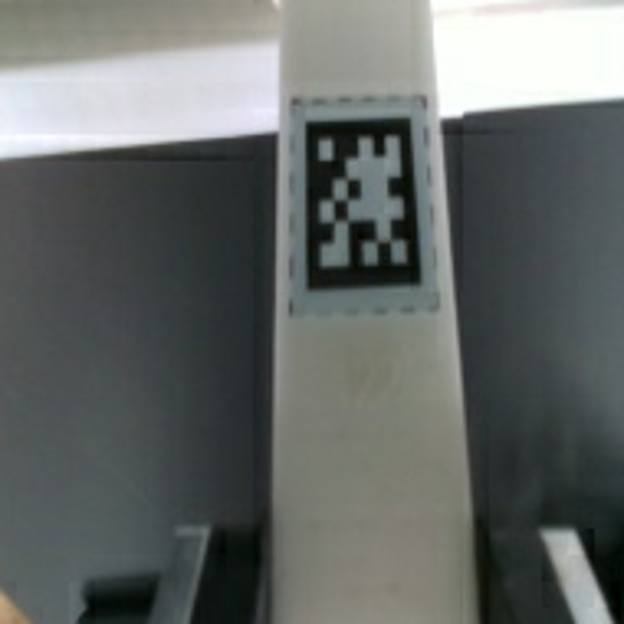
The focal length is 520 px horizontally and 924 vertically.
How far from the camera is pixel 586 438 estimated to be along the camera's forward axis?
0.318 metres

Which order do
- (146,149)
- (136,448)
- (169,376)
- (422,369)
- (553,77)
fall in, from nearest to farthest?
(422,369) → (553,77) → (146,149) → (169,376) → (136,448)

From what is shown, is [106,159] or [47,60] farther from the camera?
[106,159]

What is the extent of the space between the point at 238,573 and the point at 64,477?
0.323m

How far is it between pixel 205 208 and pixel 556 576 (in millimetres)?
189

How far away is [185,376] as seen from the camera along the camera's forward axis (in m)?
0.298

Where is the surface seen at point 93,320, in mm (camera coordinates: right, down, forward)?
(-113, 2, 277)

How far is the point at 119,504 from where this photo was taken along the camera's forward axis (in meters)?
0.374

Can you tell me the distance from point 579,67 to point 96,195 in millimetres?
195

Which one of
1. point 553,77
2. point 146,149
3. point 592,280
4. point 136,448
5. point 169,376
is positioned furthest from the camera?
point 136,448

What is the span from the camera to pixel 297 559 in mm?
75

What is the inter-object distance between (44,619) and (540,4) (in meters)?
0.496

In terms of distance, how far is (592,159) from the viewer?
8.46 inches

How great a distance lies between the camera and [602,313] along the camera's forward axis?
0.261 meters

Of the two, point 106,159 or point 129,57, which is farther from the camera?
point 106,159

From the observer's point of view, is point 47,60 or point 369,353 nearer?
point 369,353

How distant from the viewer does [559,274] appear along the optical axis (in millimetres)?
248

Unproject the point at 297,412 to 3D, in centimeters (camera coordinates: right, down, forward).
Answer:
(-0.2, 0.9, 8.0)

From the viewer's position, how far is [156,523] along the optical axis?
38.6 centimetres

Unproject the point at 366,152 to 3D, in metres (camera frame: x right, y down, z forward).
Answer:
(0.009, -0.016, 0.089)

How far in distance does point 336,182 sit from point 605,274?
0.211 meters

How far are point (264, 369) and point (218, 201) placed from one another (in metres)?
0.076

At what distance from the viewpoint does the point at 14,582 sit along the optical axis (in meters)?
0.445
